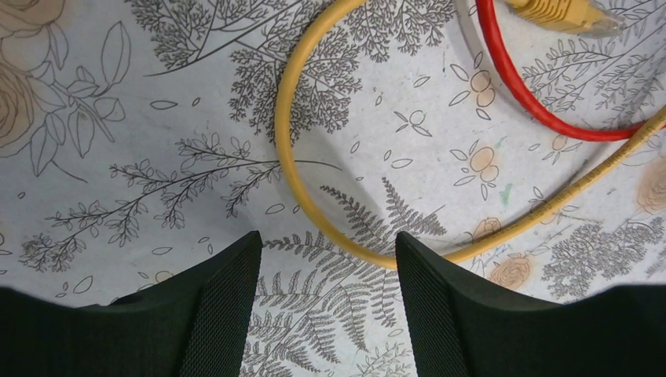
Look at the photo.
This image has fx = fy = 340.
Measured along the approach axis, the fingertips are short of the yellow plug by five centimetres.
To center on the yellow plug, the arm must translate right.
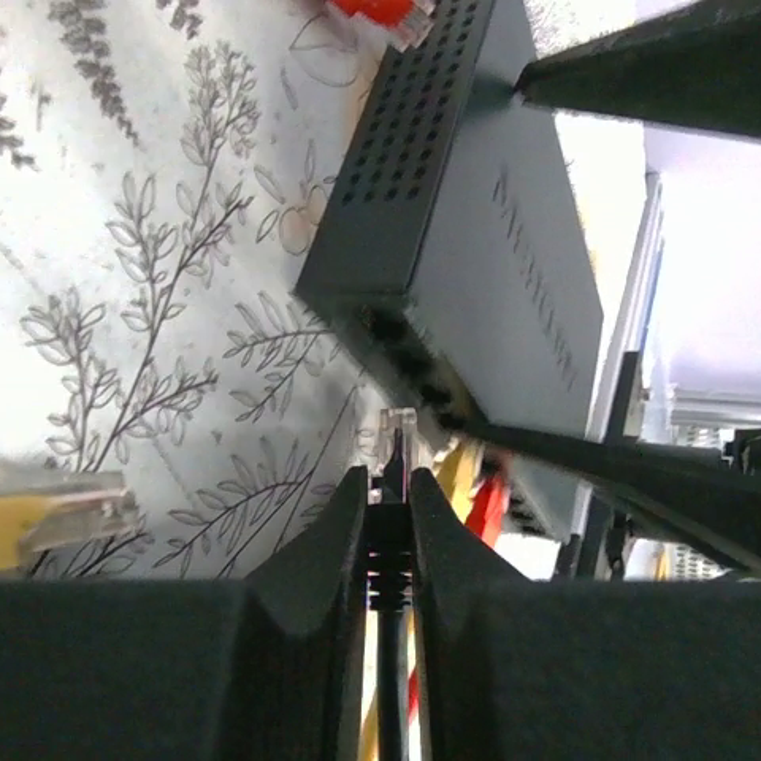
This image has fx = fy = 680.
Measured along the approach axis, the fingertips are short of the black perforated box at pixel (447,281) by two centimetres.
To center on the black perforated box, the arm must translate right.
